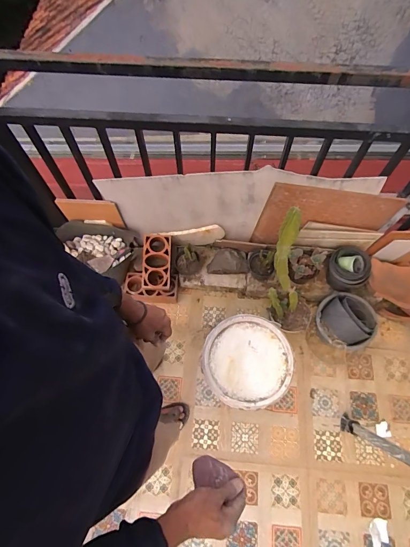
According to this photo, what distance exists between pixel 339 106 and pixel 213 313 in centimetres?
184.5

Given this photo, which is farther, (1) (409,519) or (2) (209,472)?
(1) (409,519)

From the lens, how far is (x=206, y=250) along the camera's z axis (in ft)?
5.241

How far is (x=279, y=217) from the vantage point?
134.0 centimetres

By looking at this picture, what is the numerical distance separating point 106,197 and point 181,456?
3.512 ft

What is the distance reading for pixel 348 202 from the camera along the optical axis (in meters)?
1.226

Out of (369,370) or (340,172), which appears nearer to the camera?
(340,172)

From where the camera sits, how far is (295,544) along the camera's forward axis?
119.1 centimetres

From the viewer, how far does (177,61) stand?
823 millimetres

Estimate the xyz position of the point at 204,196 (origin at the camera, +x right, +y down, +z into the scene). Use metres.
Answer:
(-0.003, -0.299, 1.286)

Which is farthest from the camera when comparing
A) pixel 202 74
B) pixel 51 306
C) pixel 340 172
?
pixel 340 172

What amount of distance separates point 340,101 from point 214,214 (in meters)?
1.627

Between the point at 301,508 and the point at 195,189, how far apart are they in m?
1.260

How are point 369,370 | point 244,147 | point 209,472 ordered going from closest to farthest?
point 209,472 → point 369,370 → point 244,147

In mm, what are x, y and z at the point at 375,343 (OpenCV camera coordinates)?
(769, 315, 1489)

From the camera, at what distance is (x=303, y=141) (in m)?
2.550

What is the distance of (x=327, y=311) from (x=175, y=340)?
672mm

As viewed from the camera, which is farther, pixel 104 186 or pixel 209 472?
pixel 104 186

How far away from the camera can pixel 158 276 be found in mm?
1469

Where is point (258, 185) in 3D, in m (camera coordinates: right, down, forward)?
(0.190, -0.313, 1.180)

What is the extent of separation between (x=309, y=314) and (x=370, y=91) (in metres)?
1.724

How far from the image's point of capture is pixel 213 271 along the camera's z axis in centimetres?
154.6

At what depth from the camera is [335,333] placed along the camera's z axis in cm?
131.7
